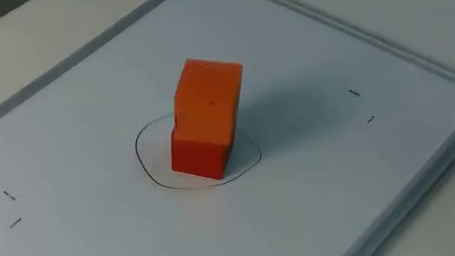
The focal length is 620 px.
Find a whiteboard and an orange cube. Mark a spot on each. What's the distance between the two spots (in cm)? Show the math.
Whiteboard: at (31, 250), depth ≈ 55.7 cm
Orange cube: at (207, 92), depth ≈ 51.2 cm
Offset in the image plane ≈ 20.2 cm
Depth offset = 55.7 − 51.2 = 4.5 cm
Distance = √(offset in the image plane² + depth offset²) = √(20.2² + 4.5²) = 20.7 cm
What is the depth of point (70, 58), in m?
0.716
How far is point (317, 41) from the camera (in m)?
0.700
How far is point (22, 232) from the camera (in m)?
0.570
